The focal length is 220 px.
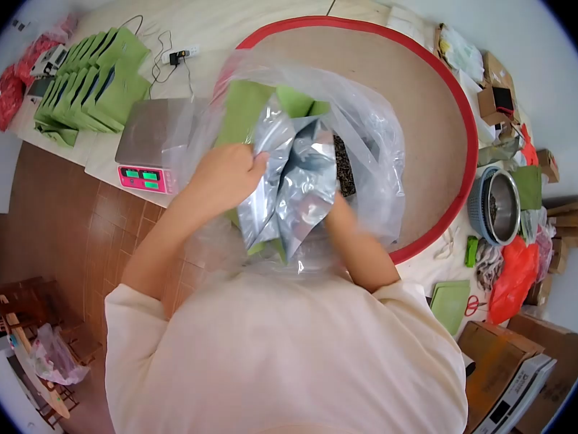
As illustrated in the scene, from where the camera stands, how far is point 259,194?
0.292m

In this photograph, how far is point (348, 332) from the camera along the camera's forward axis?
201mm

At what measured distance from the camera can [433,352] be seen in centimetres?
15.9

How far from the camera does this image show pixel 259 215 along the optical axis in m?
0.291

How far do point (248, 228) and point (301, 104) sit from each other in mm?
162

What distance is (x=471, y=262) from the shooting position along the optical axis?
0.660m

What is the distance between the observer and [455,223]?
672 mm

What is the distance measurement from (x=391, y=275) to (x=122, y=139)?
2.609 ft

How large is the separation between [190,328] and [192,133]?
320 mm

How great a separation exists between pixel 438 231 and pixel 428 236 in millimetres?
39

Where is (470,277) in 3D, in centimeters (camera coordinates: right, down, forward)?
(75.7, 24.6, 66.9)

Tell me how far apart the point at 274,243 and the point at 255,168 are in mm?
99

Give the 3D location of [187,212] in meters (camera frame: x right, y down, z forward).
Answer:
(-0.106, -0.004, 0.217)

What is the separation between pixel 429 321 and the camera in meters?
0.207

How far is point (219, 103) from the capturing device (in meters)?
0.359

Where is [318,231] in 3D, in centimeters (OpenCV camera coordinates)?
(5.3, 2.5, 39.1)

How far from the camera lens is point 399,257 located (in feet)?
1.956
